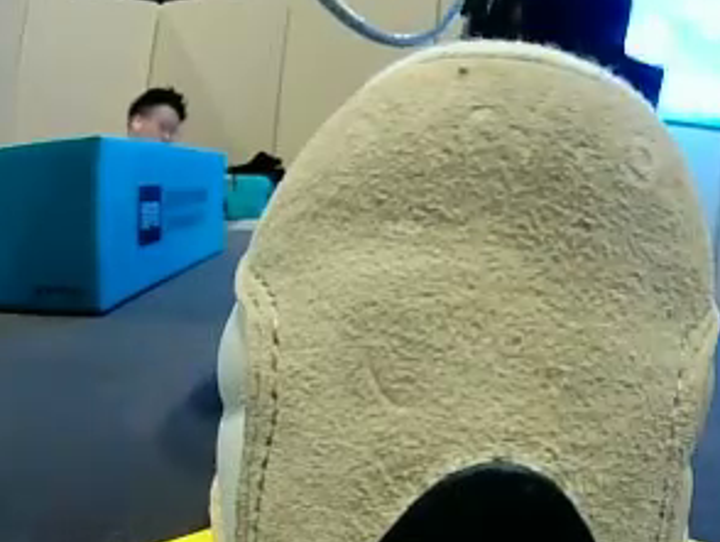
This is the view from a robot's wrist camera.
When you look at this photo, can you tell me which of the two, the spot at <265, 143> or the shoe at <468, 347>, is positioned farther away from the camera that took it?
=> The spot at <265, 143>
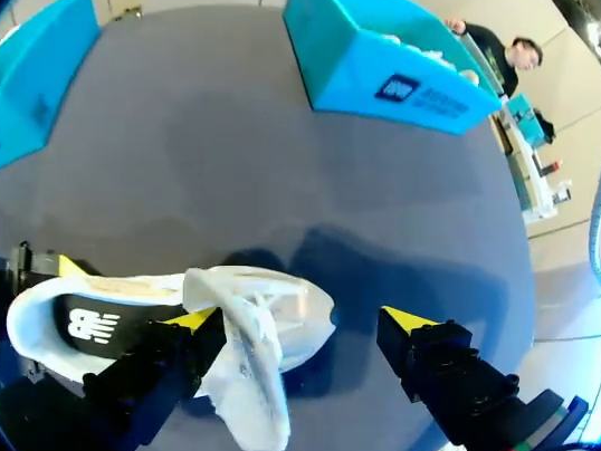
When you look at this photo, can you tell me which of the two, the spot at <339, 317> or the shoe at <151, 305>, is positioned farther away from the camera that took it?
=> The spot at <339, 317>
